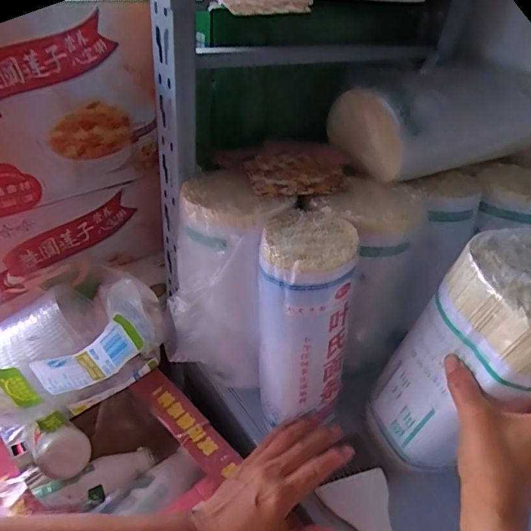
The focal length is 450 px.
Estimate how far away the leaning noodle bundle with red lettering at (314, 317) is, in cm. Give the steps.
Edge pixels: (297, 208), (284, 422)
Physical size ≈ 20.6 cm
Size in the image = √((297 - 284)² + (422 - 208)²) = 214 px
Distance = focal length × physical size / size in the image = 450 × 20.6 / 214 = 43.3 cm
